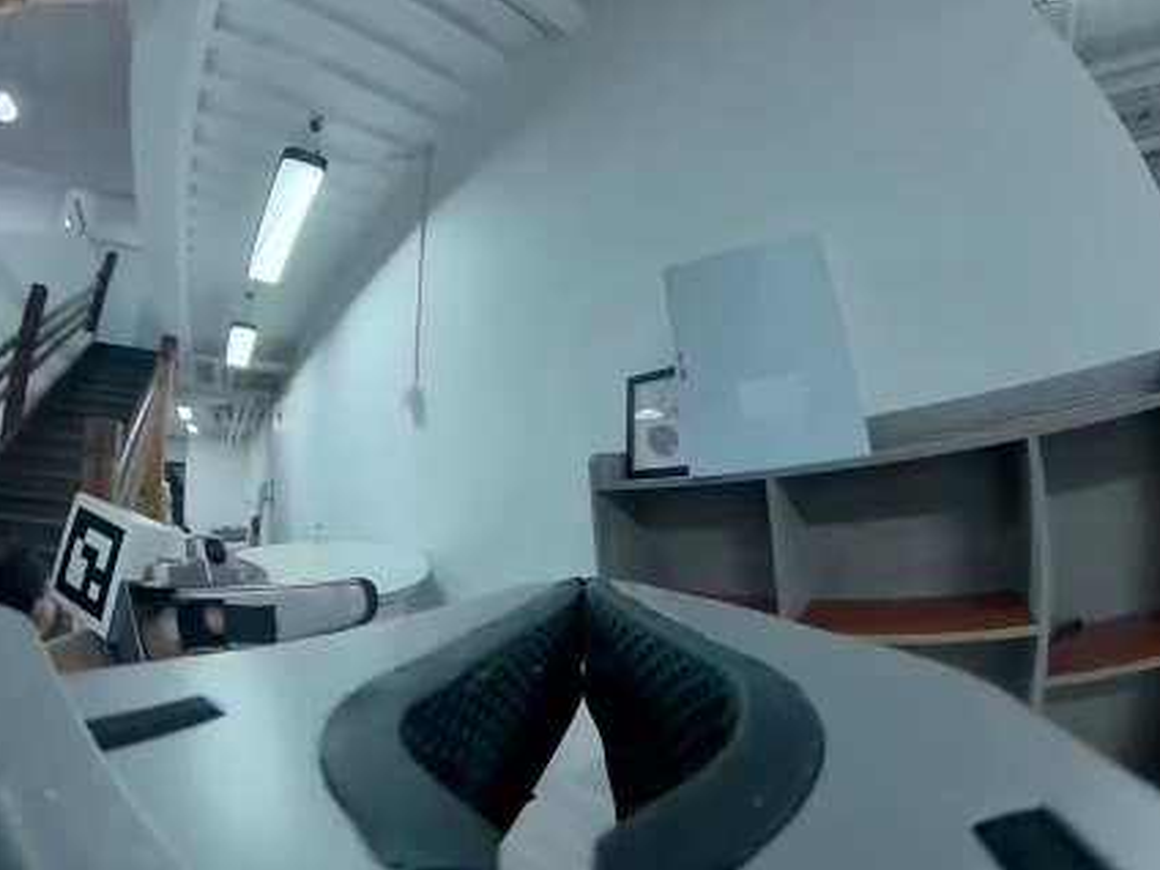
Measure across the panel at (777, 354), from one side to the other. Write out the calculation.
Actual size ~ 24.1 cm
Opposite edges: (680, 369), (850, 343)
Apparent size = sqrt((850 - 680)**2 + (369 - 343)**2) = 172 px
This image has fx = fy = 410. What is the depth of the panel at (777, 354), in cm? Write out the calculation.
Distance from the camera = focal length * actual size / apparent size = 410 * 24.1 / 172 = 57.4 cm
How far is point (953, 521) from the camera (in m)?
0.44
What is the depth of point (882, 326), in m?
0.54
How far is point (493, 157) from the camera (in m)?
1.38
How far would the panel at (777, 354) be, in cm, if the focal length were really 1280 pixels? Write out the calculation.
Distance from the camera = focal length * actual size / apparent size = 1280 * 24.1 / 172 = 179.3 cm
